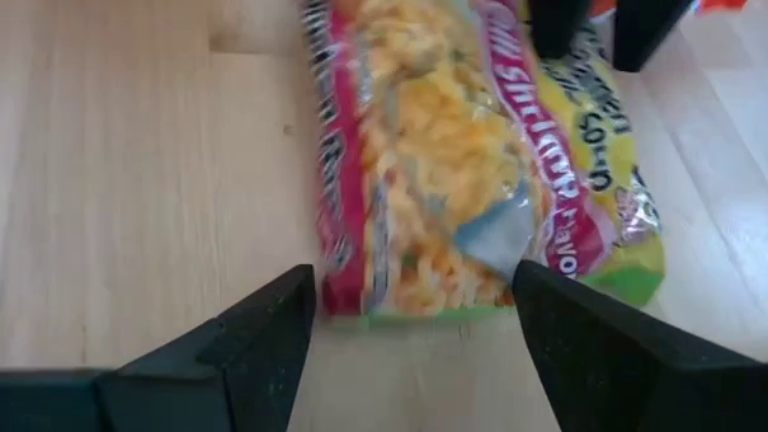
Query: Compute the lateral displacement of the packet near column 479, row 155 from the center of the fingertips. Give it in millimetres. No need to be exact. Tell me briefly.
Result: Estimate: 16 mm to the right.
Query: Measured only along the gripper's pointing direction, how far away from the fingertips is the packet near column 479, row 155? Give it in millimetres. No need to be exact. Tell me briefly.
Result: The packet near column 479, row 155: 7 mm.
